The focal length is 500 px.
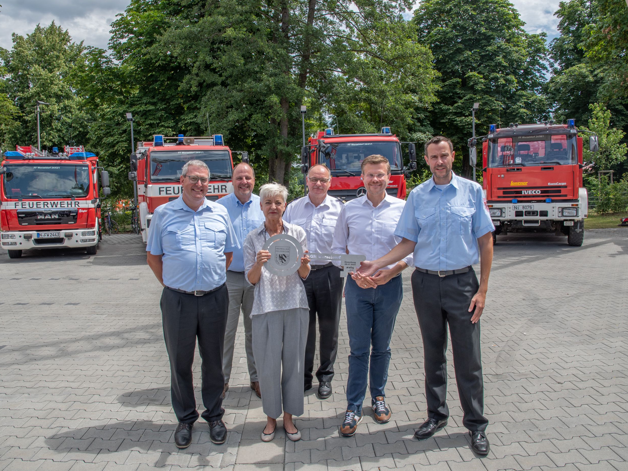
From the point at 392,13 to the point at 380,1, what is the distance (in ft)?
2.73

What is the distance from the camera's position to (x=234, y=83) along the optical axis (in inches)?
823

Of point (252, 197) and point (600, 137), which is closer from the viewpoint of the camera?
point (252, 197)

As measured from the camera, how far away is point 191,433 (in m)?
3.64

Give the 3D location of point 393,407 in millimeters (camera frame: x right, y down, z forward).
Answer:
(643, 1400, 4082)

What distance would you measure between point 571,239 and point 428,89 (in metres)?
12.0

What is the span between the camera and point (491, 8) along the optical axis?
31.2 metres

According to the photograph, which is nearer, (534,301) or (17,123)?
(534,301)

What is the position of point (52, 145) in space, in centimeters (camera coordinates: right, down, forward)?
(-1953, -673, 3688)

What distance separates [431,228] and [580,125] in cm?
3188

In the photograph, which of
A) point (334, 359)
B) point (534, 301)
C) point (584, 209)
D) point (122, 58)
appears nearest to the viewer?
point (334, 359)

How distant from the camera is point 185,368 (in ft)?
11.7

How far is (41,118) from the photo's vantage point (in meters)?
36.6

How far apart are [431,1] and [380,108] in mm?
14464

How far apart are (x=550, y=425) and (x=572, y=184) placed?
1075 centimetres

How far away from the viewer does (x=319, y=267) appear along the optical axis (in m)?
4.25

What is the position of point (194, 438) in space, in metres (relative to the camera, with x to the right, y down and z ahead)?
(-0.88, 1.48, 3.63)

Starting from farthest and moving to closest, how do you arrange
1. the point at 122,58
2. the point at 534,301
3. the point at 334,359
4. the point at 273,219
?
the point at 122,58 → the point at 534,301 → the point at 334,359 → the point at 273,219

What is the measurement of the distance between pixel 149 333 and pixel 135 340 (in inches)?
11.2

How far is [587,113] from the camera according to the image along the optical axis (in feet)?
101

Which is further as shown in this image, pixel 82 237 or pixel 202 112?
pixel 202 112

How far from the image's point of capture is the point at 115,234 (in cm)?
2442

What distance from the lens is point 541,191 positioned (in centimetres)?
1311
